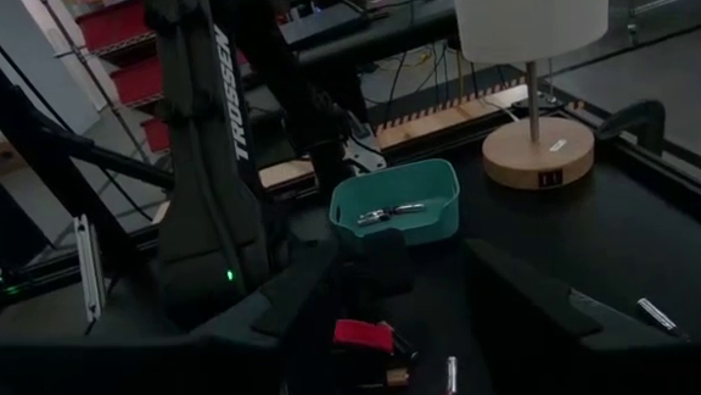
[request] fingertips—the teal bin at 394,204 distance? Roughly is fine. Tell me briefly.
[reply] About 17 in from the teal bin at 394,204.
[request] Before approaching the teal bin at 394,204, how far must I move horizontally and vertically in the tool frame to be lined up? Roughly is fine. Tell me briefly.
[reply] The gripper should go 1 in right and 6 in down.
